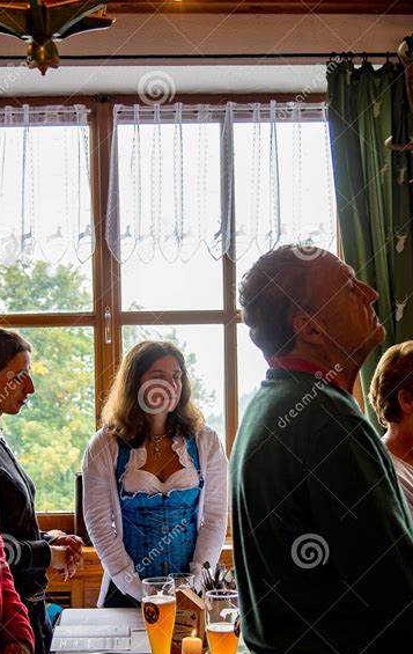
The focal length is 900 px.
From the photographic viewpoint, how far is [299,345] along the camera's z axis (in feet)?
4.99

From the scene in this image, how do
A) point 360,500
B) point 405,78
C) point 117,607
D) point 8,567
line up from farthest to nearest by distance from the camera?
point 405,78, point 117,607, point 8,567, point 360,500

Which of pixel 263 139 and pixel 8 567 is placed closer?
pixel 8 567

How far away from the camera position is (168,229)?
407cm

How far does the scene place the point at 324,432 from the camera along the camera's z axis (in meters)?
1.35

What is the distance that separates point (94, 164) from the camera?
13.7 feet

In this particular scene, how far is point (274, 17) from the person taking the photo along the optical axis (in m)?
3.82

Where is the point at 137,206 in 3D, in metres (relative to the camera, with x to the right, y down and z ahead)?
(-0.31, -0.54, 4.07)

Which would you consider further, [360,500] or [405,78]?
[405,78]

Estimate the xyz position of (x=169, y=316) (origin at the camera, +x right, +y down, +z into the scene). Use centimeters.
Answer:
(-17, -5, 419)

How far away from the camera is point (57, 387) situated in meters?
4.17

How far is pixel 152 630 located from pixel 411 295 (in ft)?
7.64

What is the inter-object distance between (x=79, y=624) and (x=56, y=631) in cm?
8

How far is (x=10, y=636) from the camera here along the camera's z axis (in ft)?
6.18

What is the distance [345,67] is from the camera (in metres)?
3.83

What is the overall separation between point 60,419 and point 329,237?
1493 millimetres

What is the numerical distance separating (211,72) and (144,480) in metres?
1.99

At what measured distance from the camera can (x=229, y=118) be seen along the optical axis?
411 centimetres

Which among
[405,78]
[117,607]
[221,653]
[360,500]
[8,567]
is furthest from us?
[405,78]

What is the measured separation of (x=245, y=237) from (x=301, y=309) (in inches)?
102

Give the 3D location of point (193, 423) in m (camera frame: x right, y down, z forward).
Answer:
(-0.04, 0.30, 2.83)

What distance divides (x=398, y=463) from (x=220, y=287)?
2.12 m

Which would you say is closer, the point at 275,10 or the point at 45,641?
the point at 45,641
